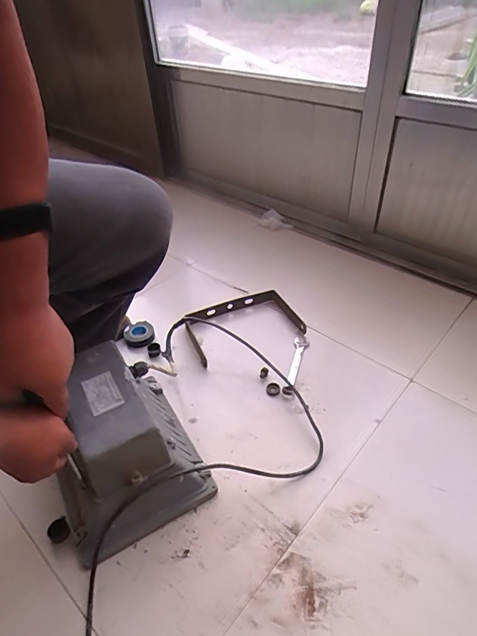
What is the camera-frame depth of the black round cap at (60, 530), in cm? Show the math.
Edges: (47, 536), (69, 526)
Actual span across the line of sight ≈ 3.2 cm
Span in the image = √((69 - 47)² + (536 - 526)²) = 24 px
Focal length ≈ 410 px
Depth = focal length · actual span / span in the image = 410 · 3.2 / 24 = 54.7 cm
